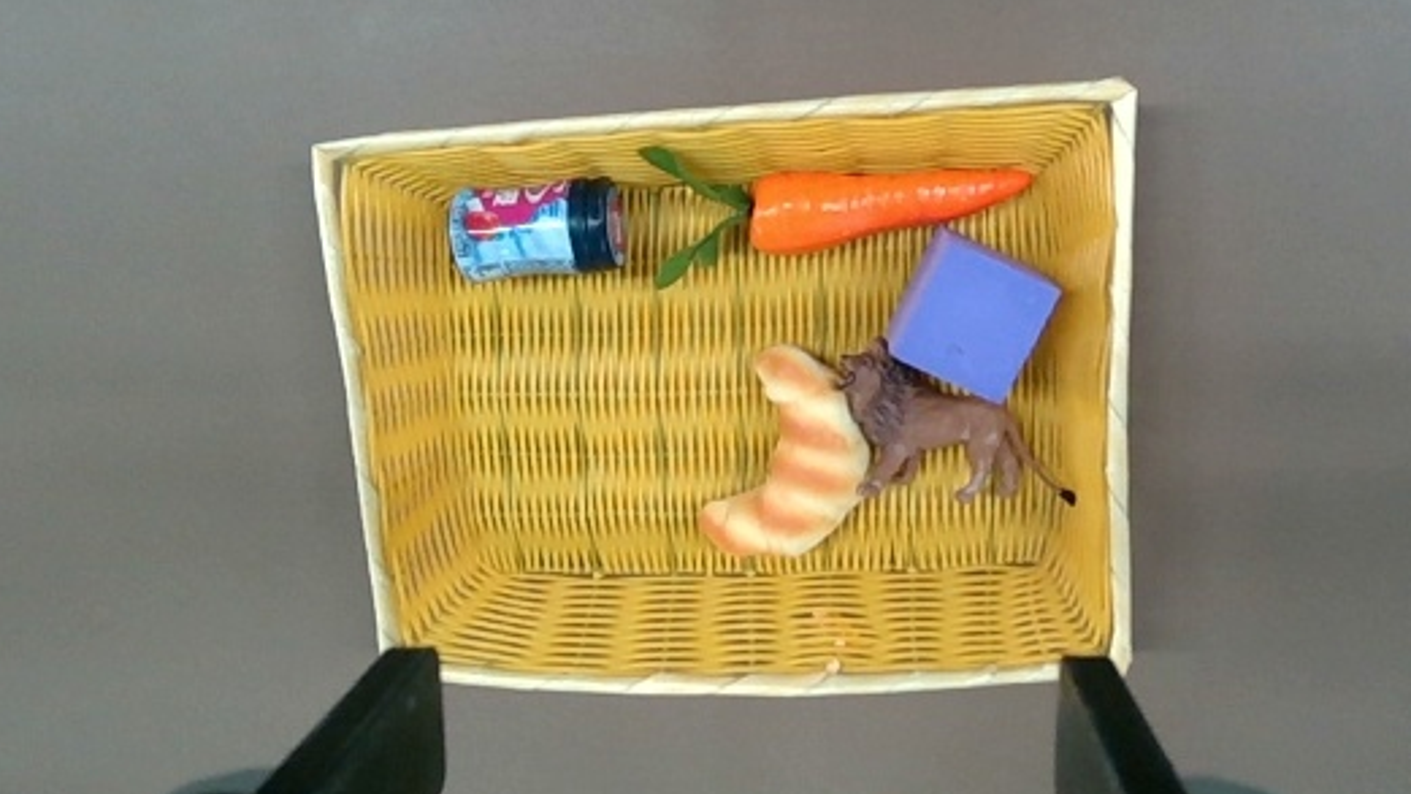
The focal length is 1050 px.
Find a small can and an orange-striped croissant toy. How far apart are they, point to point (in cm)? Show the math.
Small can: pixel (532, 228), depth ≈ 51.4 cm
Orange-striped croissant toy: pixel (797, 456), depth ≈ 54.4 cm
Gap across the image ≈ 17.4 cm
Depth gap = 54.4 - 51.4 = 3.0 cm
Straight-line distance = √(gap across the image² + depth gap²) = √(17.4² + 3.0²) = 17.7 cm
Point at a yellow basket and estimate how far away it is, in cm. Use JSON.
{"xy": [499, 510], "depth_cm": 59.4}
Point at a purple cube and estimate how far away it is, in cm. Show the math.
Pixel: (976, 312)
Edges: (907, 287), (1036, 349)
Apparent size = √((1036 - 907)² + (349 - 287)²) = 143 px
True size ≈ 6.8 cm
Depth = focal length × true size / apparent size = 1050 × 6.8 / 143 = 49.9 cm
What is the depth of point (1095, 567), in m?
0.516
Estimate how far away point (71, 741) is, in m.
0.638
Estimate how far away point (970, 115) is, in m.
0.483
